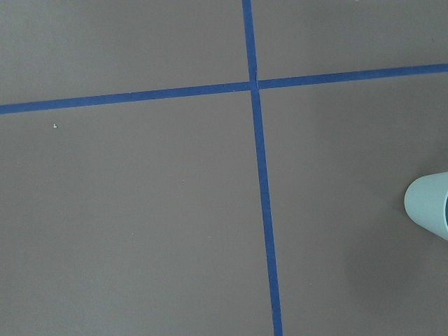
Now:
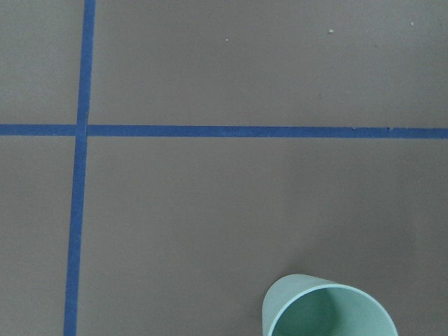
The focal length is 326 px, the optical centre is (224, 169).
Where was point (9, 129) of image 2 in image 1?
[199, 89]
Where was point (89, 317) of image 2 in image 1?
[279, 219]
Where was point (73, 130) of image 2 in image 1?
[247, 86]
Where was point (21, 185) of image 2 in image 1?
[215, 131]
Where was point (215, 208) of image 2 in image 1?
[361, 134]
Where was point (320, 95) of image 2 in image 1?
[433, 39]
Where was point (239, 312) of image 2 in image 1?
[385, 206]
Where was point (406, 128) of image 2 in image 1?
out of view
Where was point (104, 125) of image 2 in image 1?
[270, 79]
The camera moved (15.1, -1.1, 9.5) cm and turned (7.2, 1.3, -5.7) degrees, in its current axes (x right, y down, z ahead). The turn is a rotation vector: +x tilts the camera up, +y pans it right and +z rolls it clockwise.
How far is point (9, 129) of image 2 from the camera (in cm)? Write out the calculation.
Match in image 1: (199, 89)
Lens distortion: small
With the camera's turn undone = (199, 89) rotated by (-7.2, -1.3, 5.7) degrees = (198, 129)
Parallax in x = 198 - 9 = 189 px
Pixels from centre = 198 - 224 = -26 px
Depth = (focal length × move right - pixels from centre × move ahead) / parallax = (326 × 15.1 - (-26) × 9.5) / 189 = (4922.6 - (-247)) / 189 = 5169.6 / 189 = 27.4 cm
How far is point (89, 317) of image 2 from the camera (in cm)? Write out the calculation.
Match in image 1: (279, 219)
Lens distortion: small
With the camera's turn undone = (279, 219) rotated by (-7.2, -1.3, 5.7) degrees = (265, 267)
Parallax in x = 265 - 89 = 176 px
Pixels from centre = 265 - 224 = 41 px
Depth = (focal length × move right - pixels from centre × move ahead) / parallax = (326 × 15.1 - 41 × 9.5) / 176 = (4922.6 - 389.5) / 176 = 4533.1 / 176 = 25.8 cm
